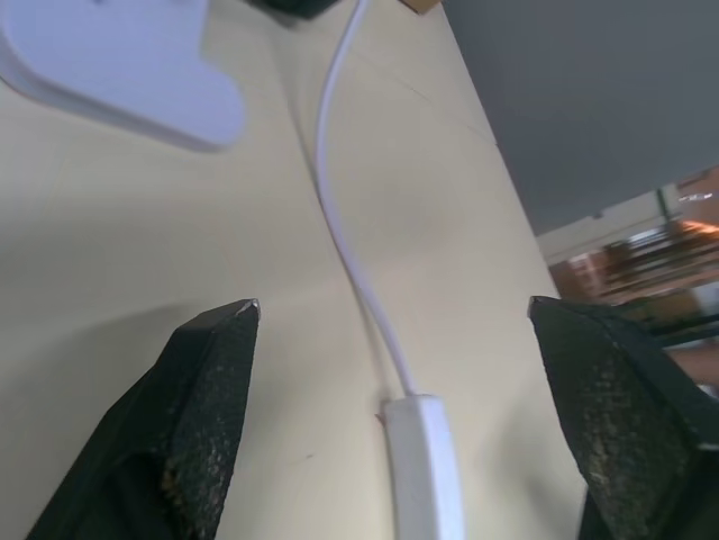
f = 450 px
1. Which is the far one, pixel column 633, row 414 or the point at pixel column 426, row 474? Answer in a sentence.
The point at pixel column 426, row 474 is the farther one.
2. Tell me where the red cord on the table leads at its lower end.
The cord is white, not red, and its lower end leads into a white rectangular block.
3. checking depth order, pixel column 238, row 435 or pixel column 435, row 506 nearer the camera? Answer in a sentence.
The nearer one is pixel column 238, row 435.
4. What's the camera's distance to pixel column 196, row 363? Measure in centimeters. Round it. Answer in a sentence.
Pixel column 196, row 363 sits about 7 centimeters away.
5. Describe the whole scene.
Two dark, worn gripper fingers reach in over a pale cream tabletop, with a white cable running between them into a white rectangular block. A flat white object with rounded edges lies at the upper left, and part of a dark object is visible at the top. Beyond the table's edge on the right are a grey surface and a blurry, cluttered background.
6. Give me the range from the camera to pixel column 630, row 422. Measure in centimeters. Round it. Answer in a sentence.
I'd say 7 centimeters.
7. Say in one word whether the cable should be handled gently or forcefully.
Gently
